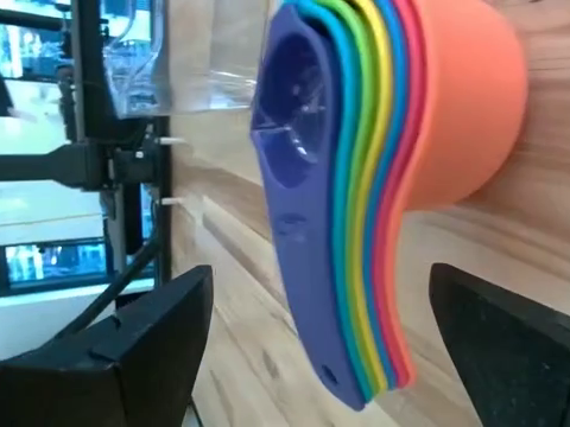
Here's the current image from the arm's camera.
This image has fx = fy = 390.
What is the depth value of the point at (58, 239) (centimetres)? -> 306.0 centimetres.
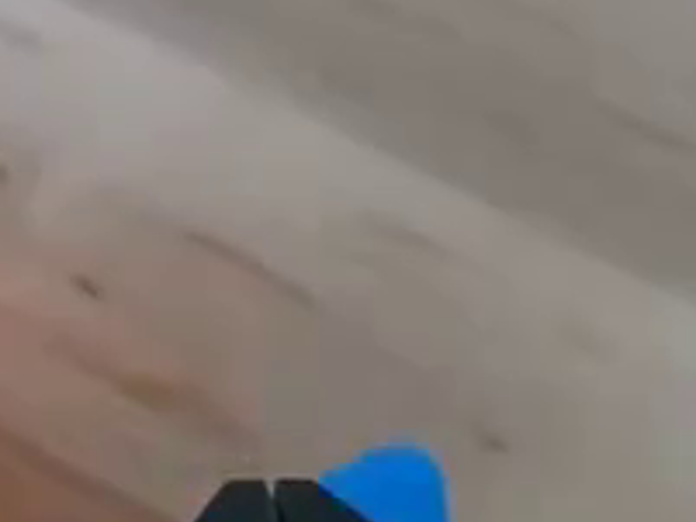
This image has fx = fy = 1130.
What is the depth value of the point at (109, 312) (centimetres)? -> 15.1 centimetres.
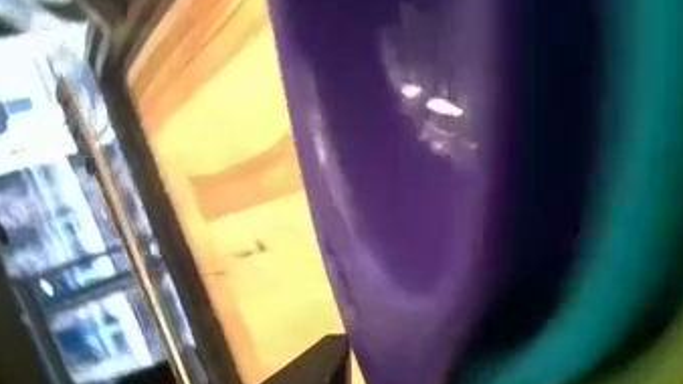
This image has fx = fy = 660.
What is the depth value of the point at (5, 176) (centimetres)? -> 234.6 centimetres.
